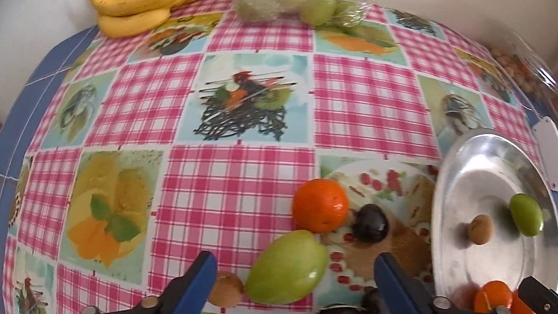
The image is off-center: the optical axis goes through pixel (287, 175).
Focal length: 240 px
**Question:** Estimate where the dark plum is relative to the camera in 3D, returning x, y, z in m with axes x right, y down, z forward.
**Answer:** (0.052, 0.022, 0.152)

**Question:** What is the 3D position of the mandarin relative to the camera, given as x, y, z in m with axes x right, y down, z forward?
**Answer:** (0.016, 0.010, 0.141)

